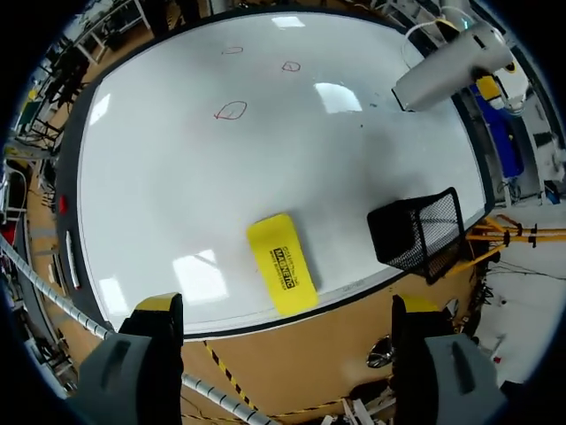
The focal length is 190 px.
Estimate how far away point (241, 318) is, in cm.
20.7
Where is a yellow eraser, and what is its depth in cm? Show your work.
Pixel: (271, 236)
Edge pixels: (261, 273), (303, 258)
Apparent size = √((303 − 261)² + (273 − 258)²) = 45 px
Physical size ≈ 4.7 cm
Distance = focal length × physical size / apparent size = 190 × 4.7 / 45 = 19.8 cm
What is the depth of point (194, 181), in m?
0.21
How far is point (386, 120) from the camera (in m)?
0.24
